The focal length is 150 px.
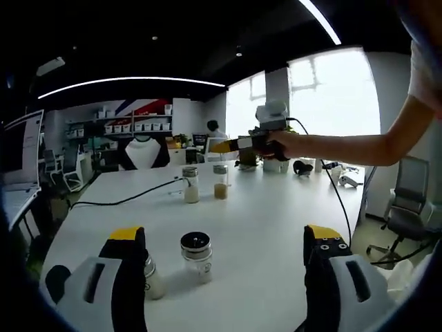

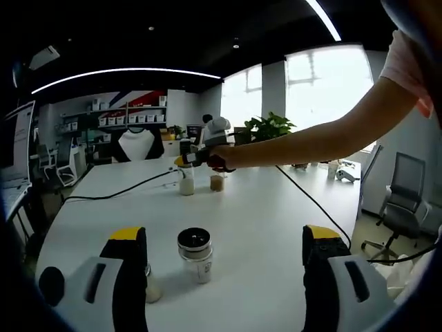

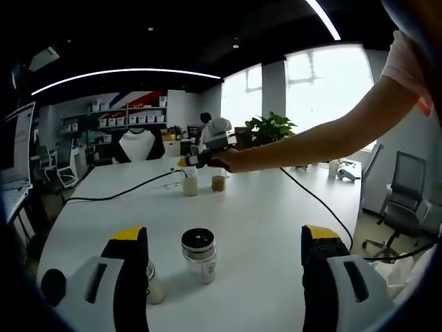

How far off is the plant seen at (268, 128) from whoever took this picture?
92.1 cm

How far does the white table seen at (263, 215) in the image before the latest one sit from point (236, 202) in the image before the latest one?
10.0 cm

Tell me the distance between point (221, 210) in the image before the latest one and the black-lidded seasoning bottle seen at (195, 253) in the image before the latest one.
24.5 cm

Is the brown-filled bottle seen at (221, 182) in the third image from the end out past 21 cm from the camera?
yes

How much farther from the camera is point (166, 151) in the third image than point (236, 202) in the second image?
222.2 cm

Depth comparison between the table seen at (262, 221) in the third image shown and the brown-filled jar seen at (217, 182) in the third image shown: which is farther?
the brown-filled jar

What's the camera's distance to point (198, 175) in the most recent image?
69.5 cm

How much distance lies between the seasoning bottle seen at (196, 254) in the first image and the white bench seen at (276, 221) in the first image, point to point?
28.0 cm

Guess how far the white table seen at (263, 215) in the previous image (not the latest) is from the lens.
36.9 cm

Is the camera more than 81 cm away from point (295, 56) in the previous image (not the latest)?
yes

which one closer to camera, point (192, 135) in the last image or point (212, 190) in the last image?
point (212, 190) in the last image

